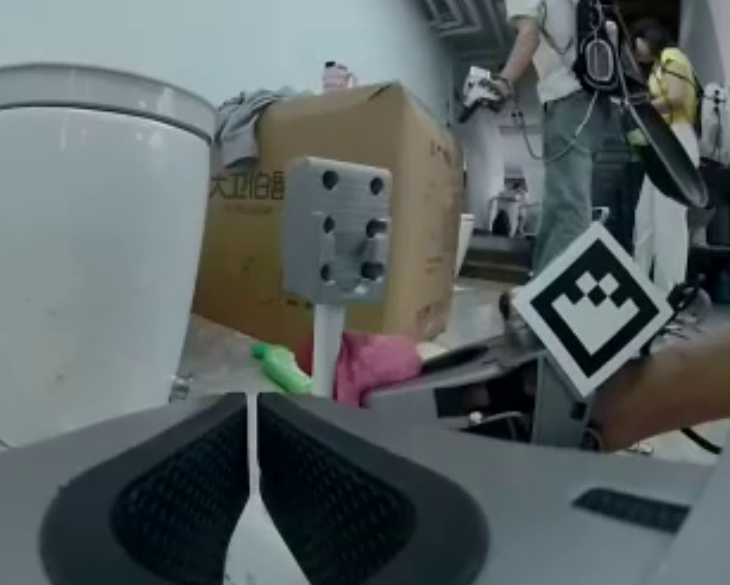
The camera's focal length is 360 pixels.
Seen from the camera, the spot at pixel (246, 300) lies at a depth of 97.9 centimetres.
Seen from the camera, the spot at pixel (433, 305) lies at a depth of 105.5 centimetres.
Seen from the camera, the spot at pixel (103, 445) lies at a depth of 7.0 centimetres.
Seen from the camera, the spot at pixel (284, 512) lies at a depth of 10.1 centimetres.
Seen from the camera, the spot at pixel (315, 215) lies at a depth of 22.7 centimetres.
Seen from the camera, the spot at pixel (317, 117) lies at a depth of 79.4 centimetres.
